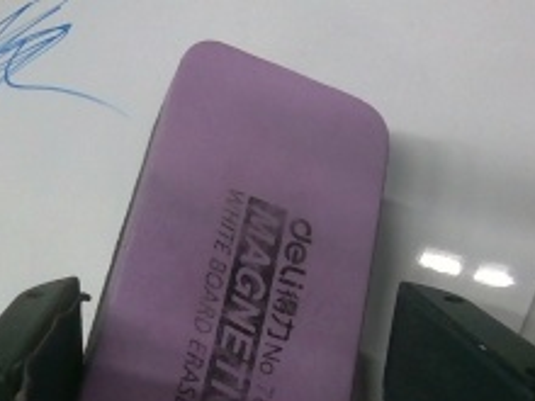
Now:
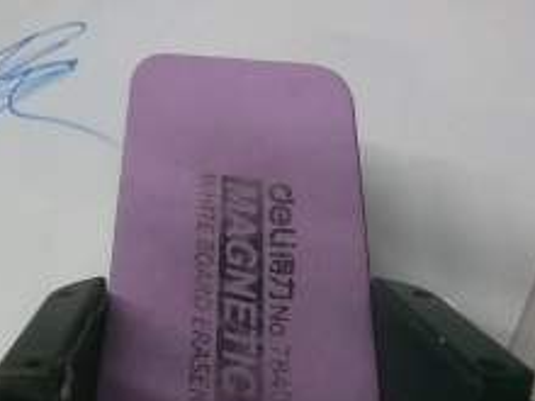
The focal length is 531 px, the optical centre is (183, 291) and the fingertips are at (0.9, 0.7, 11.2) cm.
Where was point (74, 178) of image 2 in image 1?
[69, 146]
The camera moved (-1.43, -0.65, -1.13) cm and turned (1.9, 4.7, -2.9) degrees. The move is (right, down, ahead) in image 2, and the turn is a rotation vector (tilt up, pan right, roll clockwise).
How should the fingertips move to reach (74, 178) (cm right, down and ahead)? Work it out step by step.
Match in image 1: (69, 146)
Lens distortion: small
With the camera's turn undone = (69, 146) rotated by (-1.9, -4.7, 2.9) degrees = (31, 155)
Parallax in x = 31 − 74 = -43 px
Pixels from centre = 31 − 183 = -152 px
Depth = (focal length × move right − pixels from centre × move ahead) ÷ parallax = (531 × (-1.43) − (-152) × (-1.13)) ÷ (-43) = (-759.33 − 171.76) ÷ (-43) = -931.09 ÷ (-43) = 21.7 cm
Right of the camera = (x − centre x) × depth ÷ focal length = (74 − 183) × 21.7 ÷ 531 = -4.5 cm
Down from the camera = (y − centre y) × depth ÷ focal length = (178 − 291) × 21.7 ÷ 531 = -4.6 cm
From the fingertips = (right, down, depth) − fingertips = (-4.5, -4.6, 21.7) − (0.9, 0.7, 11.2) = (-5.4, -5.3, 10.5) cm
Between the fingers? no
